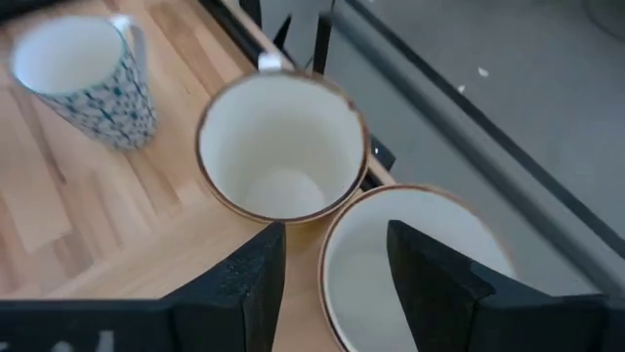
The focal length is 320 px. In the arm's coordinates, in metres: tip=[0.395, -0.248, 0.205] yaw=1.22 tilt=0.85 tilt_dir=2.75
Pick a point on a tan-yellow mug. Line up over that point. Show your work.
Tan-yellow mug: at (281, 147)
Where the gripper would land: (327, 261)
Gap right in the picture: about -0.024 m
Gap up in the picture: about 0.068 m
Picture right, in the arm's axes = (cos(yaw), sin(yaw)) = (cos(1.22), sin(1.22)) = (0.344, 0.939)
Picture up, in the arm's axes = (-sin(yaw), cos(yaw)) = (-0.939, 0.344)
Move = gap right * picture right + gap up * picture up = -0.024 * (0.344, 0.939) + 0.068 * (-0.939, 0.344) = (-0.072, 0.001) m
Target = tip + move = (0.395, -0.248) + (-0.072, 0.001) = (0.323, -0.247) m
Length of the move = sqrt((-0.072)^2 + 0.001^2) = 0.072 m
Lined up to begin with (within 0.02 m)? 0.072 >= 0.02, so no
